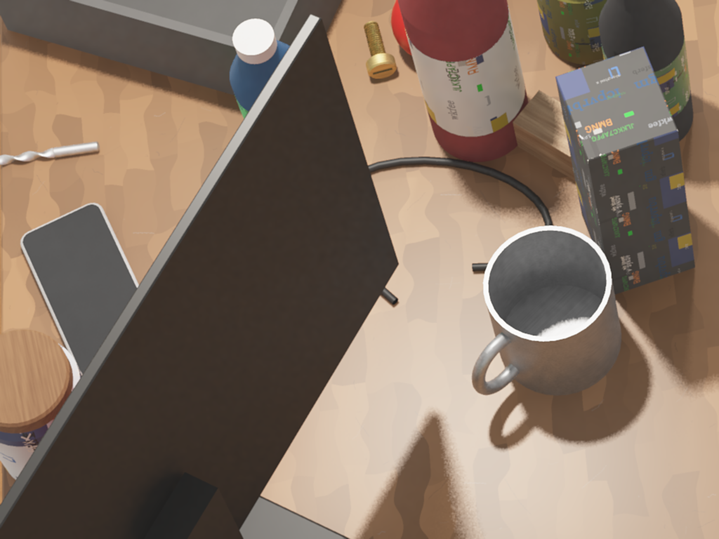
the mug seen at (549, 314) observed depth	2.27 m.
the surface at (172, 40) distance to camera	2.35 m.
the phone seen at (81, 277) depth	2.34 m.
